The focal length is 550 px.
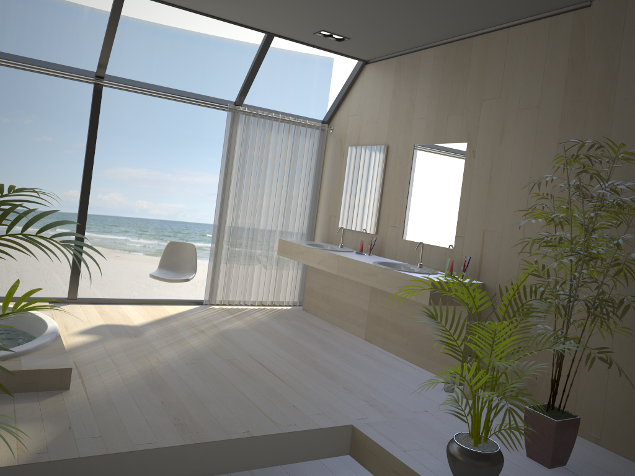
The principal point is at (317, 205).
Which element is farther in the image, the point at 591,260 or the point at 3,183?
the point at 3,183

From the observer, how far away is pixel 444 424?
327 cm

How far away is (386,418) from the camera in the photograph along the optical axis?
326 cm

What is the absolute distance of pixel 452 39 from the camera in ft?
15.4

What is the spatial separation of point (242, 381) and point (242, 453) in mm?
834

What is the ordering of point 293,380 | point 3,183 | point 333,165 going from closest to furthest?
point 293,380
point 333,165
point 3,183

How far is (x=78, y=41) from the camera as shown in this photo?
14.3 meters

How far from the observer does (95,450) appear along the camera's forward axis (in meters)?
2.45

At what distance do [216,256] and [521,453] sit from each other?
357 cm

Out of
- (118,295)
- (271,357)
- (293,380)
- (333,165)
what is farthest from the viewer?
(118,295)

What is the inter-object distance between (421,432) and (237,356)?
1.55m

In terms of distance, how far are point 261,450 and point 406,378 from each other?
159 centimetres

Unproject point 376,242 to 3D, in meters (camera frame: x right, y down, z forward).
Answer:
(0.57, 0.36, 5.32)

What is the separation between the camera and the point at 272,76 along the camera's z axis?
16.1 metres

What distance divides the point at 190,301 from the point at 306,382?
7.60ft

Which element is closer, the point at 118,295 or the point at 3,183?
the point at 3,183

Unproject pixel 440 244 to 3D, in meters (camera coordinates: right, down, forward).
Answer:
(1.02, 0.33, 4.57)

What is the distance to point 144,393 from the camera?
3177 millimetres

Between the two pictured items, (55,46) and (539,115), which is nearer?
(539,115)

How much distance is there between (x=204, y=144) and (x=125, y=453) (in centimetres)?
1371

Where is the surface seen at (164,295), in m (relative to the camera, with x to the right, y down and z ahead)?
(-4.34, 2.55, 15.52)

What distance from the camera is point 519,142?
3.98 m

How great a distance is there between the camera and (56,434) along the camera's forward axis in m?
2.56
